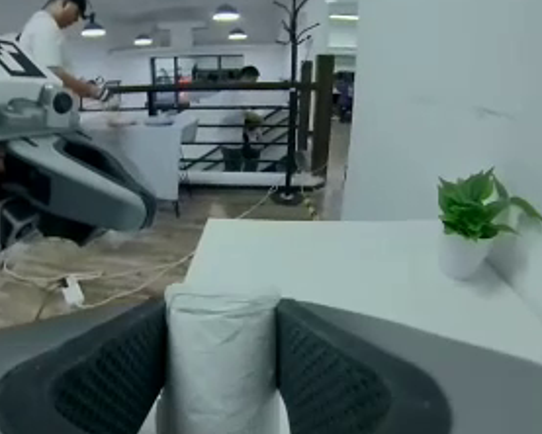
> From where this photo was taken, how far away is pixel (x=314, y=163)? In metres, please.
That's 2.932m.
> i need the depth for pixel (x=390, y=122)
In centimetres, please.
Approximately 107.6cm.
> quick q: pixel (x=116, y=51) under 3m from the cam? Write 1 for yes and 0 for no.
0
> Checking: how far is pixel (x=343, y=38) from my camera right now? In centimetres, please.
427.6cm, roughly.
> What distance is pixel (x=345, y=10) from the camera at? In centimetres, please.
Pixel (x=345, y=10) sits about 390.4cm away.
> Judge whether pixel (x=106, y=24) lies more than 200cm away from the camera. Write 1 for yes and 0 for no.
1
